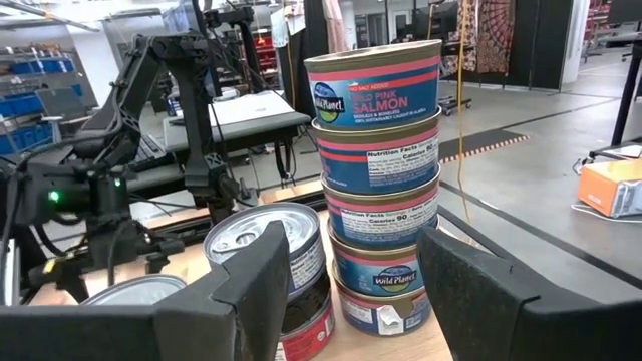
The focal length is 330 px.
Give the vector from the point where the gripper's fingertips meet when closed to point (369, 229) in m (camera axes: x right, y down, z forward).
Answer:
(0.019, 0.013, 0.105)

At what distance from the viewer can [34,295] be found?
0.605 metres

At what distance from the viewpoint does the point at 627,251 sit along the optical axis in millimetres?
1708

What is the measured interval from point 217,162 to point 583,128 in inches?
162.67

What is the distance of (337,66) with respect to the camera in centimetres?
17.8

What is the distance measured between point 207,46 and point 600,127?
4.247 metres

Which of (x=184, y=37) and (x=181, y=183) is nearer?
(x=184, y=37)

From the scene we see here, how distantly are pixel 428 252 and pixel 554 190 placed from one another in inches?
110.97

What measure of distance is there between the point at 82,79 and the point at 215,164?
5251 mm

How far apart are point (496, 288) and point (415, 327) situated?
21.1 centimetres

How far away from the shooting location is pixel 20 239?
0.593 meters

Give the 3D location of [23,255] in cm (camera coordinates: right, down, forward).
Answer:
(-56.2, 13.7, 59.8)

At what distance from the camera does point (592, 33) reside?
5.228m

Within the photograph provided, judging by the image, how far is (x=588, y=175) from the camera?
210.7 centimetres

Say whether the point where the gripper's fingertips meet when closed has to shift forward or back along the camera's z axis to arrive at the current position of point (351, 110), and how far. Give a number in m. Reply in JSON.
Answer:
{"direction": "forward", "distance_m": 0.075}

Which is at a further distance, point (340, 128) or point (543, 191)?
point (543, 191)

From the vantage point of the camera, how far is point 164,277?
0.253 metres

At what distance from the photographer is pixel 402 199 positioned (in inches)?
7.96

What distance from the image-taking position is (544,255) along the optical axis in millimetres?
1761

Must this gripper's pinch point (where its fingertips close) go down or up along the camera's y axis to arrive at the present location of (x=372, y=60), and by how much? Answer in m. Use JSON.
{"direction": "up", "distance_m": 0.082}

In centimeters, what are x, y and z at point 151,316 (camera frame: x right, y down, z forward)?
(-2.0, 1.6, 3.7)

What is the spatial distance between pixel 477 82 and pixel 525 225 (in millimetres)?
4538

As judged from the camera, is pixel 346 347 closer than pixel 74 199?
Yes

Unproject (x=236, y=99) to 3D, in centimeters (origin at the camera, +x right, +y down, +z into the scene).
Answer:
(-38.3, -35.3, 139.4)

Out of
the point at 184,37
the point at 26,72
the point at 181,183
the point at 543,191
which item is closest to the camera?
the point at 184,37

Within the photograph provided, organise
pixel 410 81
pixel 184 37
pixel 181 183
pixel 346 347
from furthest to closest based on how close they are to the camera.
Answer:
1. pixel 181 183
2. pixel 184 37
3. pixel 346 347
4. pixel 410 81

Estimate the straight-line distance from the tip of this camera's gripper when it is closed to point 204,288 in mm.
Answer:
57
